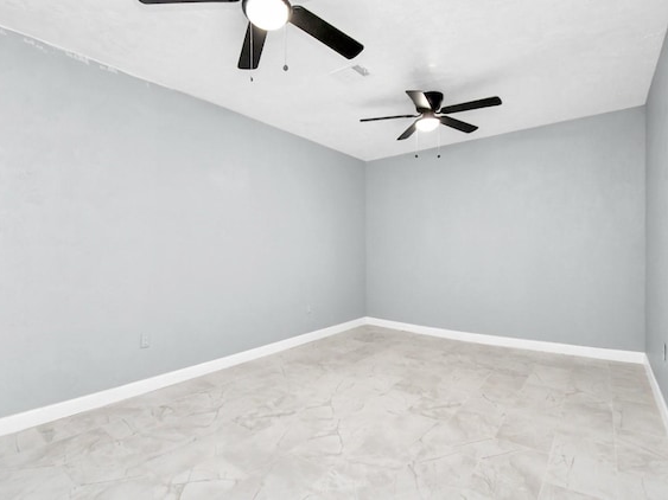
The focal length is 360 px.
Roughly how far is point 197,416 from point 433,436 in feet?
5.76

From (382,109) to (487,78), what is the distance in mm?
1105

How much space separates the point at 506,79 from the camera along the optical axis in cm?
331

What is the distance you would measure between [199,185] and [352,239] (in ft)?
9.24

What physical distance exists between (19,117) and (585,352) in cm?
590

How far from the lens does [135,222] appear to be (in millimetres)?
3172

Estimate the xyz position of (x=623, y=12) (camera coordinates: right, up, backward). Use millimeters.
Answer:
(1902, 1564, -2388)

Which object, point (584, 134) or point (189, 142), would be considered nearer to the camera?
point (189, 142)

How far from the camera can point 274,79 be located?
3.27 m

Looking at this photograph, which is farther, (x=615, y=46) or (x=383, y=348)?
(x=383, y=348)

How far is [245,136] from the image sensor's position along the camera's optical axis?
4.14 metres

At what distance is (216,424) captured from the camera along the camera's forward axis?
2611 millimetres

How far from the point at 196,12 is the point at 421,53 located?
1.69 metres

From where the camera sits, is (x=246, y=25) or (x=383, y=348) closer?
(x=246, y=25)

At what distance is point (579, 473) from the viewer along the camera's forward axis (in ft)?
6.76

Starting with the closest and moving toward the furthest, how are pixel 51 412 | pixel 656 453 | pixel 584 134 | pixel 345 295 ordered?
1. pixel 656 453
2. pixel 51 412
3. pixel 584 134
4. pixel 345 295

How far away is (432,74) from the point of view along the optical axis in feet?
10.5

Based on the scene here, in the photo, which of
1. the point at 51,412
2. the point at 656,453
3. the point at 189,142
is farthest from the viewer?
the point at 189,142

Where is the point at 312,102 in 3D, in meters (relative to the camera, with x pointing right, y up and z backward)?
(-0.23, 1.56, -3.78)

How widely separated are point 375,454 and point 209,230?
2645 mm

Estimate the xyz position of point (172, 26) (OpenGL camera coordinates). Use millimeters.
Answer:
(-1131, 1566, -2483)

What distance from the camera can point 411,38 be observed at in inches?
105

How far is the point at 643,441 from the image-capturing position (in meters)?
2.38
